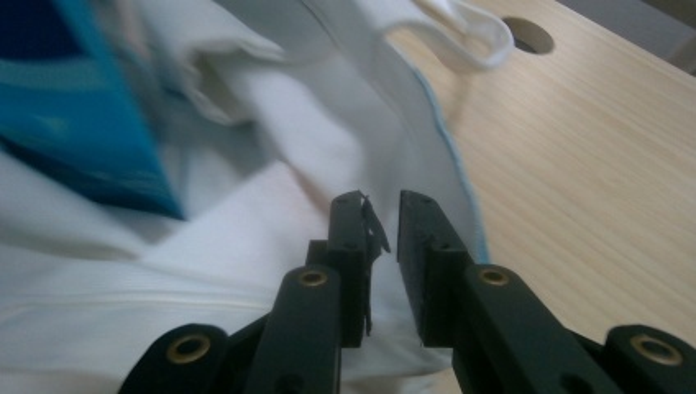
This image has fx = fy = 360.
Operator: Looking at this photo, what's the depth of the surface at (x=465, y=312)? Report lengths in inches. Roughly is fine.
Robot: Depth: 3 inches.
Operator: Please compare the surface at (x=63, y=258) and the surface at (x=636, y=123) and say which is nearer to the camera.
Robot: Closer: the surface at (x=63, y=258)
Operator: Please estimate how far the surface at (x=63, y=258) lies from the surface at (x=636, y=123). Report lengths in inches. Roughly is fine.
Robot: 14 inches or so.
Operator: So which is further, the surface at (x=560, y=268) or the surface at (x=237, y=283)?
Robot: It's the surface at (x=560, y=268).
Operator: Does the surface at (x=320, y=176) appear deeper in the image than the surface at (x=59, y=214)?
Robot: yes
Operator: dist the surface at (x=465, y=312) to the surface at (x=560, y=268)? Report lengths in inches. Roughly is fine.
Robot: 6 inches or so.
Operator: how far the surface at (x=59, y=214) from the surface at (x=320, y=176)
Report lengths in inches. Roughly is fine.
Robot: Straight line: 4 inches.
